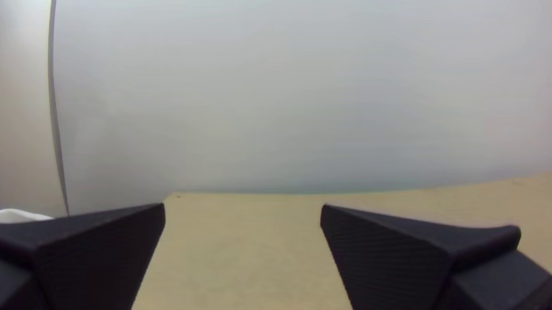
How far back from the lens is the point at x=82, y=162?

596 millimetres

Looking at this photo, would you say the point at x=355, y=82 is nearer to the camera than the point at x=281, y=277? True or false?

false

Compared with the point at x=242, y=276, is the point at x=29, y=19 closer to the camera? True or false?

false

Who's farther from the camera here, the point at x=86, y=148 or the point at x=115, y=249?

the point at x=86, y=148

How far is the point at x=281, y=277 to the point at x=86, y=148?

613 millimetres

